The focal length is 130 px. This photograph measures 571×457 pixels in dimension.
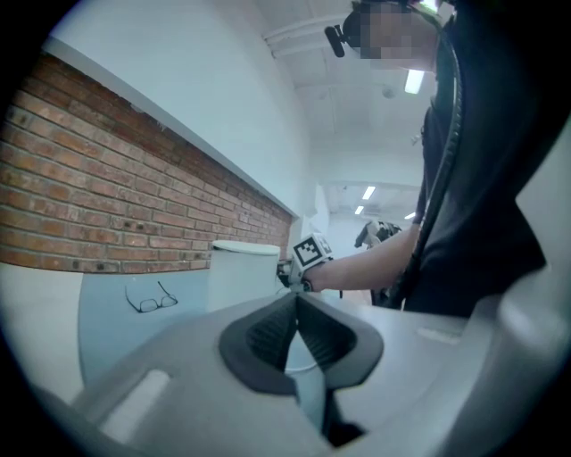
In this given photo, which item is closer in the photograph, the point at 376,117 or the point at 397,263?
the point at 397,263

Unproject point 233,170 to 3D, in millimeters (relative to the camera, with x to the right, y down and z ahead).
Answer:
(-366, -369, 817)

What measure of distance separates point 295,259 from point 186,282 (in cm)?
55.5

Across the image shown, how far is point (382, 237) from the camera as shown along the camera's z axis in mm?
762

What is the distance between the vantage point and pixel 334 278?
269 millimetres

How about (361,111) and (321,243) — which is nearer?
(321,243)

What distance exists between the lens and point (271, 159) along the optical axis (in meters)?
1.14

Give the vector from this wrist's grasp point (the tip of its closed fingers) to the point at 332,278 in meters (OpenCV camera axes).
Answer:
(0.085, 0.061, 0.161)

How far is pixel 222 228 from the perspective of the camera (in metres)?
0.88

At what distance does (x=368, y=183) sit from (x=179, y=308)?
2.47m

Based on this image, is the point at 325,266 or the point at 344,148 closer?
the point at 325,266

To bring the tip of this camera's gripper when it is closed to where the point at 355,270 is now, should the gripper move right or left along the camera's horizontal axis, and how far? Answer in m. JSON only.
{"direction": "right", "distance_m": 0.130}

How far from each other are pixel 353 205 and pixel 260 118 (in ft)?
15.81

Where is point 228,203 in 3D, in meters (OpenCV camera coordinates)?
(-0.430, -0.163, 0.913)

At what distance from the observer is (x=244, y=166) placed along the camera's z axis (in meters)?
0.83

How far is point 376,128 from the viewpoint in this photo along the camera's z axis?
6.156ft

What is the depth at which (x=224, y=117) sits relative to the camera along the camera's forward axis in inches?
23.62

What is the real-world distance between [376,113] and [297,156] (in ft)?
5.22

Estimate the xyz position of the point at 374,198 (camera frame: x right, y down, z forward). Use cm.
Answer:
(284.5, -90.6, 400.9)

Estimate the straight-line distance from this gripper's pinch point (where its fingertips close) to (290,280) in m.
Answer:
0.22

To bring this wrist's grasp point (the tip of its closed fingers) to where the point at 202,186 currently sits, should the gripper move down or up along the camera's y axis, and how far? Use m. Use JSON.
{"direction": "up", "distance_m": 0.283}

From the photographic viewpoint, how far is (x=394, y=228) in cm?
83.9

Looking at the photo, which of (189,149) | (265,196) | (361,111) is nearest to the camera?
(189,149)

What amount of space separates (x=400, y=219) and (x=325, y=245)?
224.37 inches

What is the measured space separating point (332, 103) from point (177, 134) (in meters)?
2.13

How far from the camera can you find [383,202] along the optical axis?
161.36 inches

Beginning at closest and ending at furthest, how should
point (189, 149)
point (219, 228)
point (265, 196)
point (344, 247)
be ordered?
point (189, 149) < point (219, 228) < point (265, 196) < point (344, 247)
